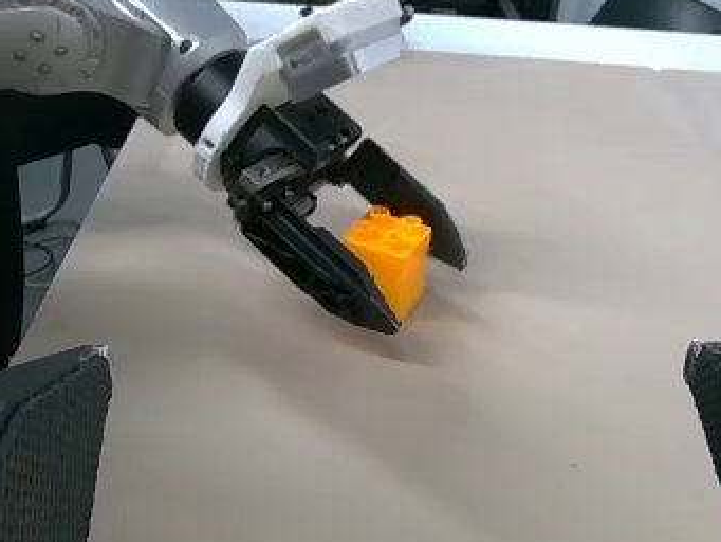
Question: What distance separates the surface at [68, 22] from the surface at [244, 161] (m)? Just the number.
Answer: 0.088

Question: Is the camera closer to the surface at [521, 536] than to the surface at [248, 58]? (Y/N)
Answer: Y

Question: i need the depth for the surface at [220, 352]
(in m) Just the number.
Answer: 0.338

